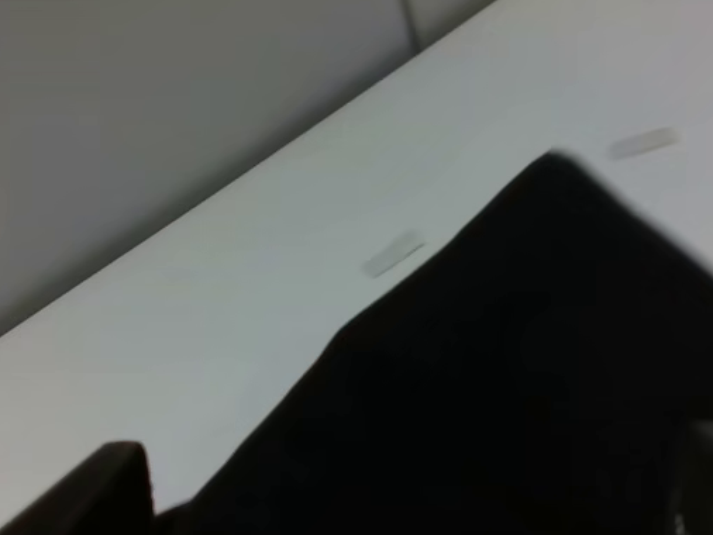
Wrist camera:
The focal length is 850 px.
Input: In this image, is the surface at <365, 213> over 300 millimeters away from the camera? (Y/N)
Output: Y
Input: What is the depth value of the surface at <31, 110>? Tell me briefly.
Output: 411 millimeters.
Input: How far away from the viewer does the surface at <541, 147> sit? Answer in a sentence.
Output: I'd say 421 millimeters.
Input: How far off is the surface at <337, 383> from whoever took this picture? Tell me briefly.
Output: Approximately 352 millimeters.
Input: Would you say the surface at <686, 245> is behind the surface at <19, 145>, depth-wise, from the camera's view? (Y/N)
Output: N
Input: How far is the surface at <11, 441> from where the picture was taken? Tell me briefly.
Output: About 374 millimeters from the camera.
Input: What is the Euclidean distance between the surface at <337, 383> and the surface at <11, 441>? Answer in a sentence.
Output: I get 145 millimeters.
